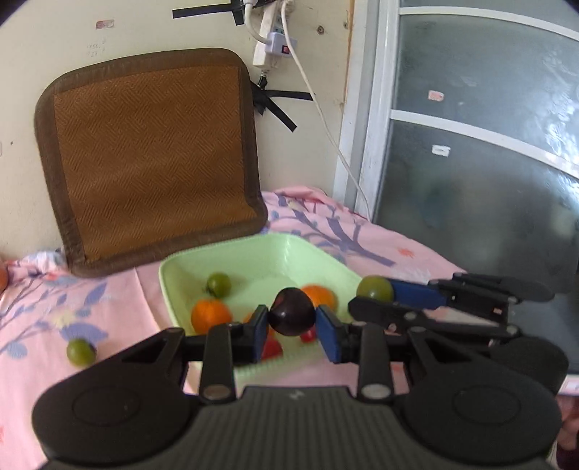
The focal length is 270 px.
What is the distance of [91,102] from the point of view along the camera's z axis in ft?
0.85

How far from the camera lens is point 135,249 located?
35.6cm

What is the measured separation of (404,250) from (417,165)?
0.697 feet

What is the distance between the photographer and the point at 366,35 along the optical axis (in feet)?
1.56

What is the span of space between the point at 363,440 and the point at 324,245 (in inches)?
14.90

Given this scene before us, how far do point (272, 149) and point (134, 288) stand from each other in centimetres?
37.8

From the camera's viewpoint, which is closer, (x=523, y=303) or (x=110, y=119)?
(x=523, y=303)

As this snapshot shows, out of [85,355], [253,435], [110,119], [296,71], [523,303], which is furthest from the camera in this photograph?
[296,71]

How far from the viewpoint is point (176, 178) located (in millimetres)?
399

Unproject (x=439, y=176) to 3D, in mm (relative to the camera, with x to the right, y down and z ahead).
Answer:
(292, -149, 485)

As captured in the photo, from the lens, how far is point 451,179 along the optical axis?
0.46m

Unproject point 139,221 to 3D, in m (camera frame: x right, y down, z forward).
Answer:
(-0.258, -0.045, 0.390)

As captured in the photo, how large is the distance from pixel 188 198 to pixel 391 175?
434 millimetres

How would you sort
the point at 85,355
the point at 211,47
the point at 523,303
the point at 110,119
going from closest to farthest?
the point at 523,303, the point at 85,355, the point at 110,119, the point at 211,47

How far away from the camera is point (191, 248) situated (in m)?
0.39

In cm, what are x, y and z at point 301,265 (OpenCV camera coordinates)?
(0.6, 1.9, 30.8)

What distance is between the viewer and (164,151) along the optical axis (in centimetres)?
37.0

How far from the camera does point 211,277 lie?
27.2 centimetres

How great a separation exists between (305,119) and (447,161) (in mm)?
313

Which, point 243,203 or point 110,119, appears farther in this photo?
point 243,203

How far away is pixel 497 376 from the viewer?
0.175 ft

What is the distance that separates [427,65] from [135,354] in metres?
0.63

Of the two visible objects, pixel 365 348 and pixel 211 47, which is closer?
pixel 365 348
